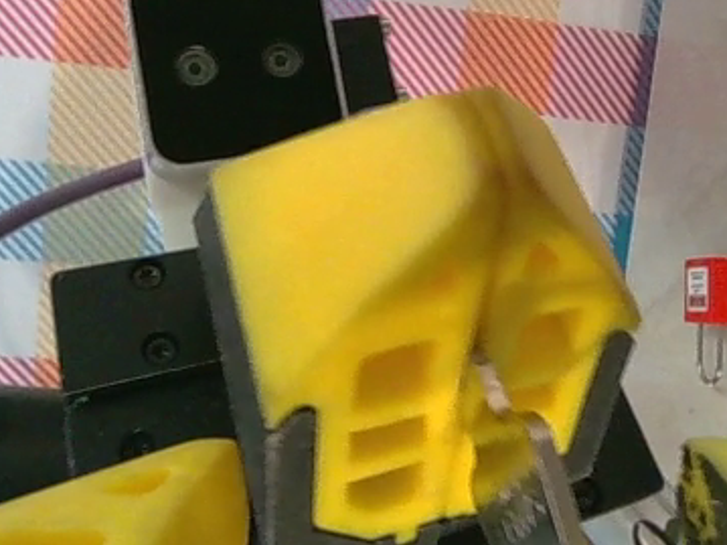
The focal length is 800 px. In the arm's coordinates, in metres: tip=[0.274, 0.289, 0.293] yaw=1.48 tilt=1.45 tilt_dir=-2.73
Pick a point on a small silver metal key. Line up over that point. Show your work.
Small silver metal key: pixel (535, 521)
Where the gripper would land: (458, 479)
Error right in the picture ~ 0.003 m
Error up in the picture ~ -0.005 m
Picture right, in the arm's axes = (cos(yaw), sin(yaw)) = (cos(1.48), sin(1.48)) = (0.091, 0.996)
Picture up, in the arm's axes = (-sin(yaw), cos(yaw)) = (-0.996, 0.091)
Move = error right * picture right + error up * picture up = 0.003 * (0.091, 0.996) + (-0.005) * (-0.996, 0.091) = (0.005, 0.003) m
New position = tip + move = (0.274, 0.289) + (0.005, 0.003) = (0.279, 0.292) m
Length of the move = sqrt(0.005**2 + 0.003**2) = 0.006 m
Lined up to begin with (within 0.02 m)? 0.006 < 0.02, so yes
